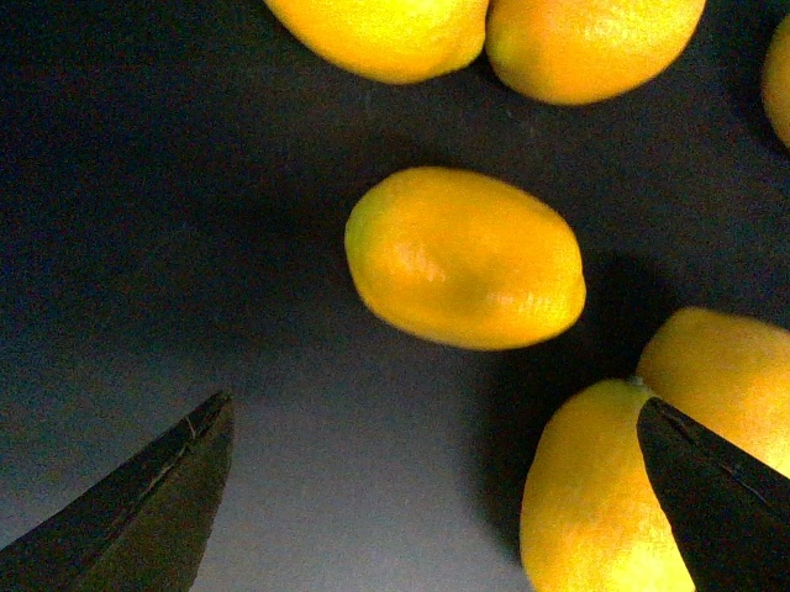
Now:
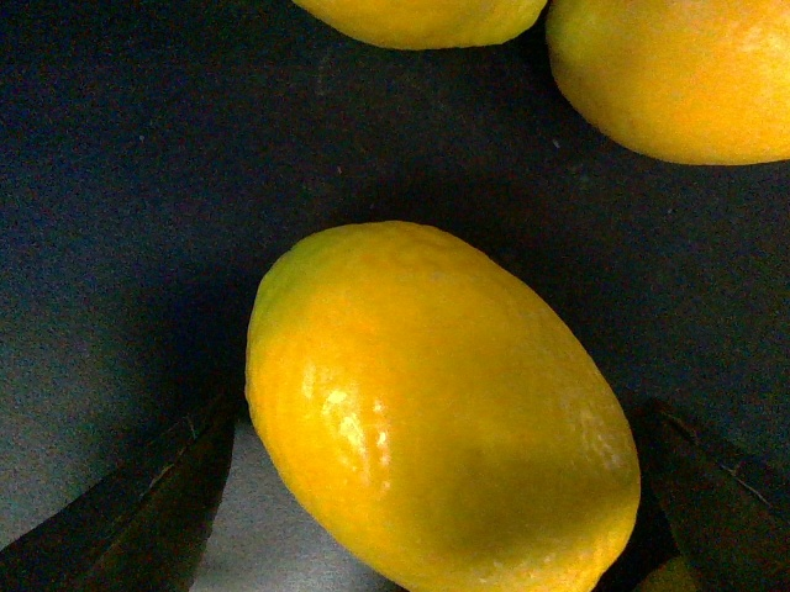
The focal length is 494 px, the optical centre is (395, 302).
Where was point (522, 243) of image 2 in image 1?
[508, 175]
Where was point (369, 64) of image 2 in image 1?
[391, 96]
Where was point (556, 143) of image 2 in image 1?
[509, 114]
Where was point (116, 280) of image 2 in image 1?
[294, 250]
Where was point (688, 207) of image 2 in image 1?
[598, 130]
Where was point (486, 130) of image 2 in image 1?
[467, 115]
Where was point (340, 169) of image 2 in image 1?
[394, 158]
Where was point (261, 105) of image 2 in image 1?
[340, 134]
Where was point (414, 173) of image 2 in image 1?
[434, 150]
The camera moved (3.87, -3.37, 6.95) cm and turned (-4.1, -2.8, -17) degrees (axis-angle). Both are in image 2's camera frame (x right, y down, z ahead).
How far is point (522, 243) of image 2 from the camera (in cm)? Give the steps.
In image 1: (508, 175)
Lens distortion: small
Without the rotation = (508, 175) rotated by (4.1, 2.8, 17) degrees = (575, 179)
Disparity in y = 179 - 243 = -64 px
Pixels from centre = 179 - 302 = -123 px
Depth = (focal length * move down - pixels from centre * move ahead) / disparity = (494 * (-3.37) - (-123) * 6.95) / (-64) = (-1664.78 - (-854.85)) / (-64) = -809.93 / (-64) = 12.7 cm
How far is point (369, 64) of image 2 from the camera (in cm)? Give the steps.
In image 1: (391, 96)
Lens distortion: small
Without the rotation = (391, 96) rotated by (4.1, 2.8, 17) degrees = (483, 65)
Disparity in x = 483 - 369 = 114 px
Pixels from centre = 483 - 395 = 88 px
Depth = (focal length * move right - pixels from centre * move ahead) / disparity = (494 * 3.87 - 88 * 6.95) / 114 = (1911.78 - 611.6) / 114 = 1300.18 / 114 = 11.4 cm
